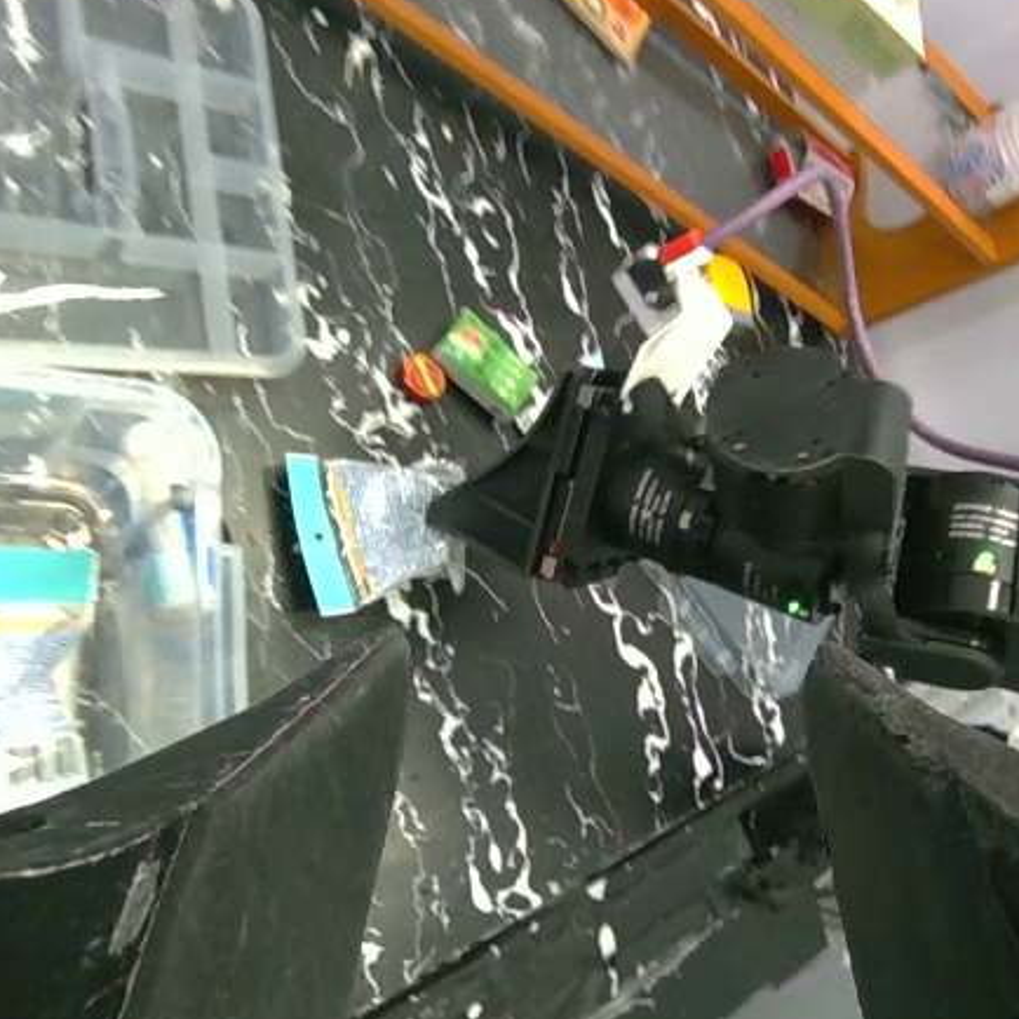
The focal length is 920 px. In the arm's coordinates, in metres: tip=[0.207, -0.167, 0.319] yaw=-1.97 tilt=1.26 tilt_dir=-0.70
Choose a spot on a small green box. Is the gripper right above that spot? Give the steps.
Small green box: pixel (480, 362)
Spot straight below the gripper: (112, 724)
Gap right in the picture ≈ 0.163 m
Gap up in the picture ≈ 0.205 m
Picture right, in the arm's axes = (cos(yaw), sin(yaw)) = (cos(-1.97), sin(-1.97)) = (-0.389, -0.921)
Picture up, in the arm's axes = (-sin(yaw), cos(yaw)) = (0.921, -0.389)
Move = gap right · picture right + gap up · picture up = 0.163 · (-0.389, -0.921) + 0.205 · (0.921, -0.389) = (0.125, -0.230) m
Target = tip + move = (0.207, -0.167) + (0.125, -0.230) = (0.332, -0.397) m
Length of the move = √(0.125² + (-0.230)²) = 0.262 m
Lined up (within 0.02 m)? 0.262 ≥ 0.02, so no
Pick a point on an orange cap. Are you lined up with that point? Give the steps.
Orange cap: pixel (423, 376)
Spot straight below the gripper: (112, 724)
Gap right in the picture ≈ 0.136 m
Gap up in the picture ≈ 0.193 m
Picture right, in the arm's axes = (cos(yaw), sin(yaw)) = (cos(-1.97), sin(-1.97)) = (-0.389, -0.921)
Picture up, in the arm's axes = (-sin(yaw), cos(yaw)) = (0.921, -0.389)
Move = gap right · picture right + gap up · picture up = 0.136 · (-0.389, -0.921) + 0.193 · (0.921, -0.389) = (0.125, -0.200) m
Target = tip + move = (0.207, -0.167) + (0.125, -0.200) = (0.332, -0.367) m
Length of the move = √(0.125² + (-0.200)²) = 0.236 m
Lined up (within 0.02 m)? 0.236 ≥ 0.02, so no
